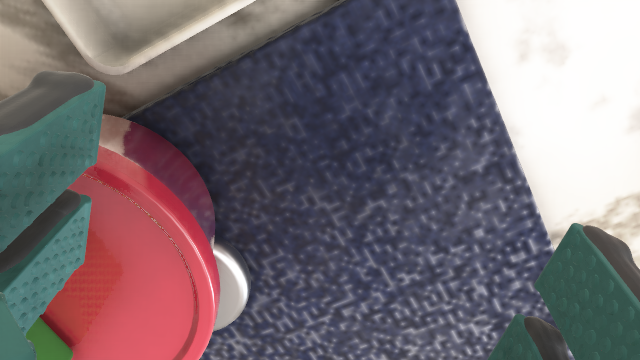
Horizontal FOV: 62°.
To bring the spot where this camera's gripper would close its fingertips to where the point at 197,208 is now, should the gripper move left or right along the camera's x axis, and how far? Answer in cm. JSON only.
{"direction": "left", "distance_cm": 4.1}

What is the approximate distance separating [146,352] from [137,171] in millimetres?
67

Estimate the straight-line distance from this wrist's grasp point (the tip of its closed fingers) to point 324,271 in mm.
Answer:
90

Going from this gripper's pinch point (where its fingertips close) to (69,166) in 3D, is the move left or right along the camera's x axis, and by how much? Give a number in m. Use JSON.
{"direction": "left", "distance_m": 0.052}

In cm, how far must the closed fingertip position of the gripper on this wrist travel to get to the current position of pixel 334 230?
7.8

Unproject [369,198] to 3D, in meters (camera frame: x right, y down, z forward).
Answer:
(0.019, 0.007, 0.206)

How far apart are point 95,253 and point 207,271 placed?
0.034 metres

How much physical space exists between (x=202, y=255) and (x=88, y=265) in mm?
36

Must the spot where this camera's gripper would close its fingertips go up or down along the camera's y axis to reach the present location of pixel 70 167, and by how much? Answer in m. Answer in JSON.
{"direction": "up", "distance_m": 0.018}

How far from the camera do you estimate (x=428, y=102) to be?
18.7 centimetres

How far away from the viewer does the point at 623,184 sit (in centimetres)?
21.0

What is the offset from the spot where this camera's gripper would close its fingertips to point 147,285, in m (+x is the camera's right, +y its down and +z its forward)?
(-0.054, 0.018, 0.032)

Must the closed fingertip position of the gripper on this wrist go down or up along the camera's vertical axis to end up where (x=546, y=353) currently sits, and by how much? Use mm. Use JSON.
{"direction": "down", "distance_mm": 27}

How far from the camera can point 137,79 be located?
0.648 feet

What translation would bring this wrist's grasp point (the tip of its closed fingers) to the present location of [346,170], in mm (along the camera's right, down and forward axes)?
(10, -19, 65)

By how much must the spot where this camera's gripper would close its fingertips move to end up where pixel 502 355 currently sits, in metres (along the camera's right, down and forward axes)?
(0.049, 0.031, 0.007)

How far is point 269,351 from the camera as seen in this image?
0.244 m

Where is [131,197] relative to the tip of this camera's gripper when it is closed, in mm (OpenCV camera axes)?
(-53, -10, 16)

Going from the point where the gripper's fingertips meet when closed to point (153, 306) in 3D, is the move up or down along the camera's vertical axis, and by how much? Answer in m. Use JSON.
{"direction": "down", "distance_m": 0.025}

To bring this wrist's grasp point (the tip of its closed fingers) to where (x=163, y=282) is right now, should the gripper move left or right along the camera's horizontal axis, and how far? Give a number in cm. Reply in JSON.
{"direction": "left", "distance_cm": 4.8}
